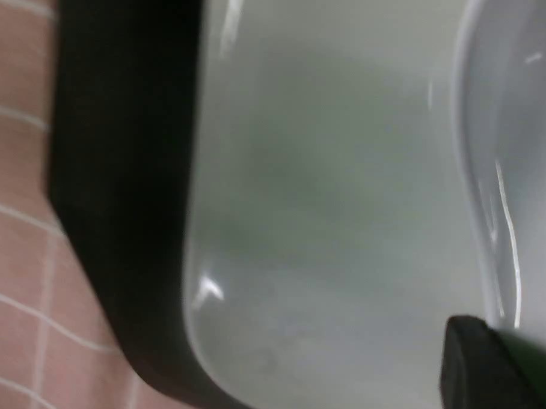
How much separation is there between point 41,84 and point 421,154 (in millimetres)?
141

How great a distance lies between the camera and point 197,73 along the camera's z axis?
0.637ft

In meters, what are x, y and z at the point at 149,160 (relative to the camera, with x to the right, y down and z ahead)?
(-0.045, -0.016, 0.207)

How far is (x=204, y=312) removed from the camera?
21.5 centimetres

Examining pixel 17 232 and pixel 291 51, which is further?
pixel 17 232

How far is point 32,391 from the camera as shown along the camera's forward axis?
251mm

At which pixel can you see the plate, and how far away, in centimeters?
[312,199], 19.4 centimeters

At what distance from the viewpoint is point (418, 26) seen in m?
0.17

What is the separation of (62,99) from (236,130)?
0.07m

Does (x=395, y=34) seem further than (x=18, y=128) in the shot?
No

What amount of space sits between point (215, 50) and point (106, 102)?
0.05 m

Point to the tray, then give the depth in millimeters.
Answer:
(120,170), 211 millimeters

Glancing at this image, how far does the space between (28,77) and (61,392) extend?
0.13m

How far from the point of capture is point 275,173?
7.71 inches

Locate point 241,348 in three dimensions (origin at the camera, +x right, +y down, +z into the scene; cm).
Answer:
(-1.2, 5.6, 21.4)

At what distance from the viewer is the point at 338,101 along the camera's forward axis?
0.18 meters

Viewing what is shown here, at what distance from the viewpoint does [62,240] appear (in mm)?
227

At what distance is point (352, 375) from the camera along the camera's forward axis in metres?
0.21
